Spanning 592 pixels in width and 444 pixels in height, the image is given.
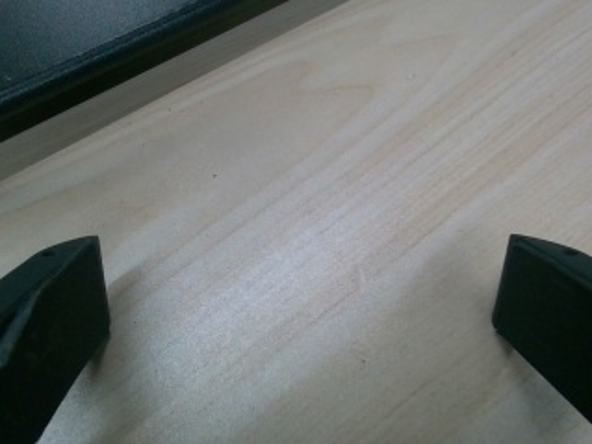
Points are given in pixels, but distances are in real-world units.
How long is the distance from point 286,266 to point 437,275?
50 millimetres

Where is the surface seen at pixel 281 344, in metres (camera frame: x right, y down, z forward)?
(-0.005, 0.038, 0.124)

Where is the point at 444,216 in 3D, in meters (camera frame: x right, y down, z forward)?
(0.053, -0.002, 0.151)

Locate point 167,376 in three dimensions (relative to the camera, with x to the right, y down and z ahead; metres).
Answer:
(-0.038, 0.045, 0.116)

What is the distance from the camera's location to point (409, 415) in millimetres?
118

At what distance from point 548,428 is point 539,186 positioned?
0.087m

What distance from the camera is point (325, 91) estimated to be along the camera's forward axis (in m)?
0.176

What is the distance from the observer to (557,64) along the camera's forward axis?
0.640 ft

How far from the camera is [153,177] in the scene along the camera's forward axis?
14.8 centimetres

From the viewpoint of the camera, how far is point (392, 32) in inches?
7.81

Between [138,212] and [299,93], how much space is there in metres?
0.085

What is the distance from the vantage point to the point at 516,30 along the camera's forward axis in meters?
0.205

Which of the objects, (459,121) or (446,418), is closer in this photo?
(446,418)

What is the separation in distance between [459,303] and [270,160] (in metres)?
0.083

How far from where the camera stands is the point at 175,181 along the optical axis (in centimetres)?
14.8

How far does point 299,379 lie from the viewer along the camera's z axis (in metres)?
0.120

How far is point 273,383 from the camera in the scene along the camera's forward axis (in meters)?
0.119

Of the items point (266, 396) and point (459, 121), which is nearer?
point (266, 396)

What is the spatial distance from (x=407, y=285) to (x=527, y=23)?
160 millimetres

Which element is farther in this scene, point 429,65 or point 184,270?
point 429,65

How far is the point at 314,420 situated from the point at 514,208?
0.104 metres
